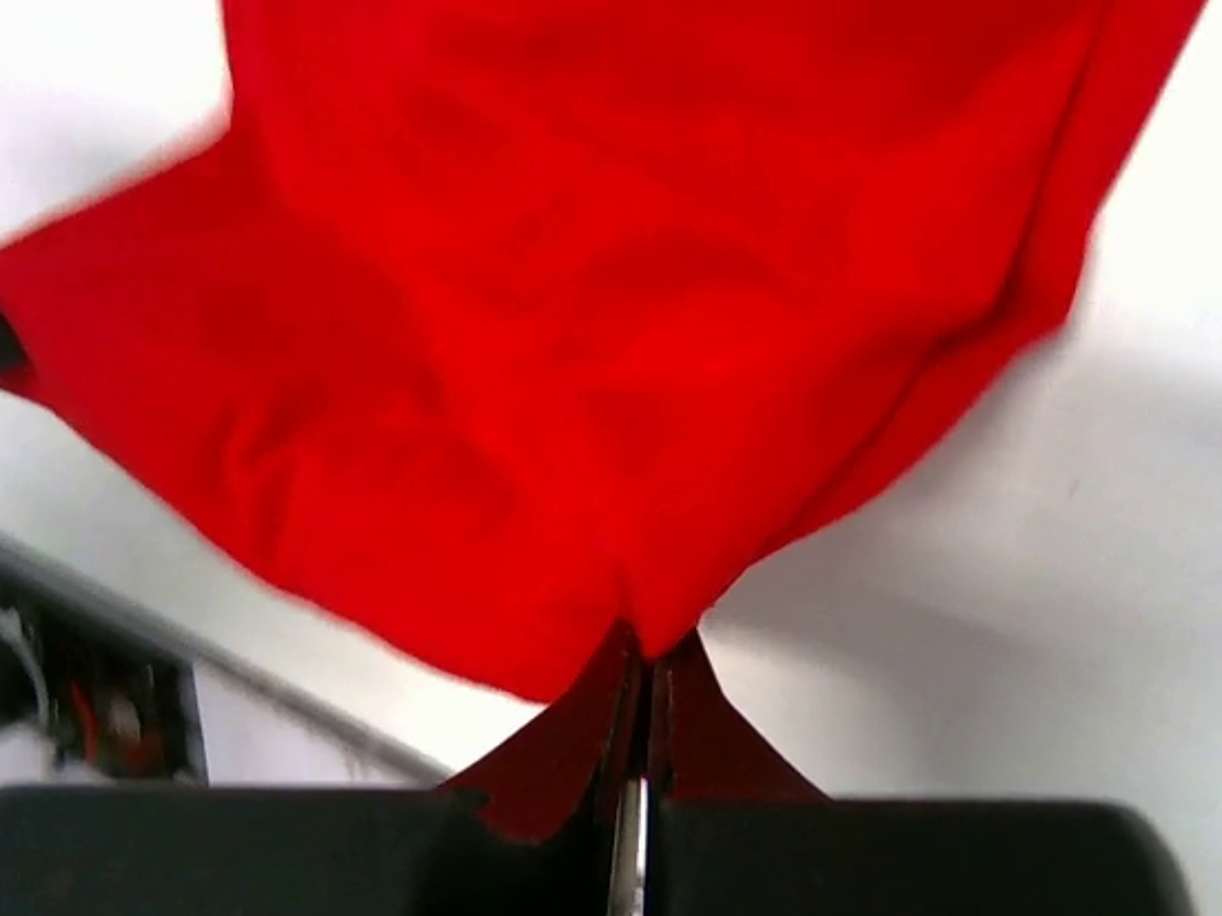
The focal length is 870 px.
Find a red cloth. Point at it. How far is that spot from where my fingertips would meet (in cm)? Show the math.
Where the fingertips would meet: pixel (658, 642), depth: about 14.9 cm
Red cloth: pixel (540, 309), depth: about 22.0 cm
Ahead = object depth - fingertip depth = 22.0 - 14.9 = 7.1 cm
Right of the fingertips: about -3.3 cm
Down from the fingertips: about -7.7 cm
Total distance = sqrt(ahead^2 + right^2 + down^2) = sqrt(7.1^2 + (-3.3)^2 + (-7.7)^2) = 11.0 cm
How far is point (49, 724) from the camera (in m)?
0.425
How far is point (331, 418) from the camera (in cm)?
21.7
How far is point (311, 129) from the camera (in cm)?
23.7
